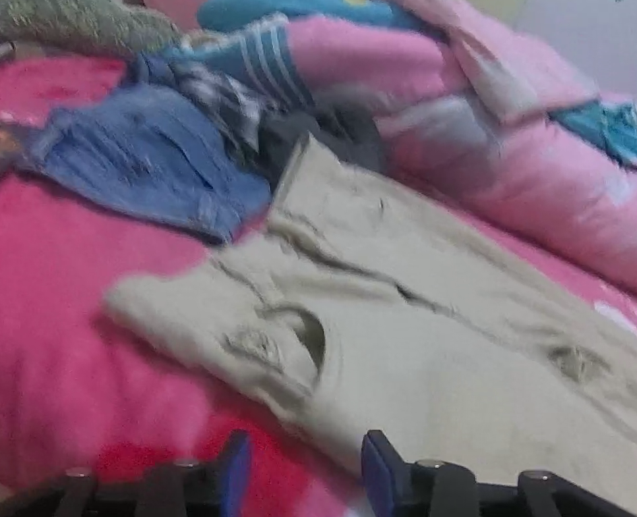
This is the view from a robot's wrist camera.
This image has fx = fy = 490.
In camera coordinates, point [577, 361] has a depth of 15.4 in.
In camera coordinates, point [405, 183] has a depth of 31.2 in.
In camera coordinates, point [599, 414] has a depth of 13.7 in.
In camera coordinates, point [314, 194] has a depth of 19.2 in.
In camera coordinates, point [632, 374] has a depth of 17.9 in.
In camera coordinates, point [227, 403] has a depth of 7.8 in.
